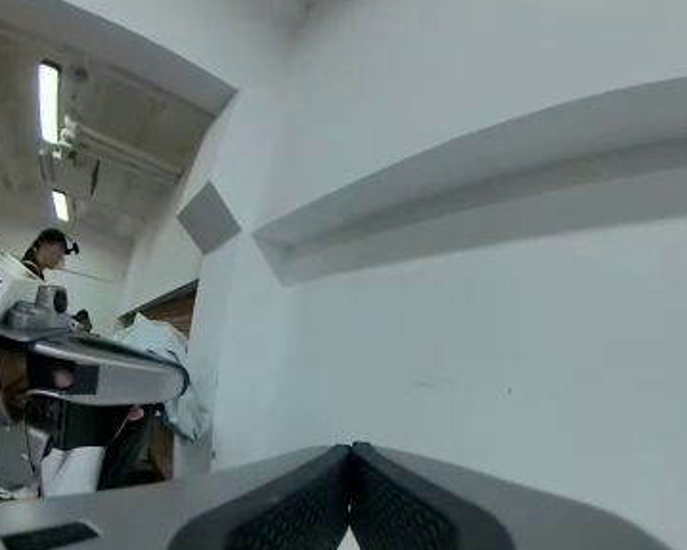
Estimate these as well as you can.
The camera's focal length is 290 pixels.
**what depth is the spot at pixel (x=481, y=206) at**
About 58.7 cm.

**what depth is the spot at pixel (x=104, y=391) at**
About 15.3 cm.

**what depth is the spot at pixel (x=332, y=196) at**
About 72.0 cm.

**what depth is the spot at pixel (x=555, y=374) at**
About 39.7 cm.

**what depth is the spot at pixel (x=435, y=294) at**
About 60.8 cm.

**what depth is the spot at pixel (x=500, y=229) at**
About 54.3 cm.

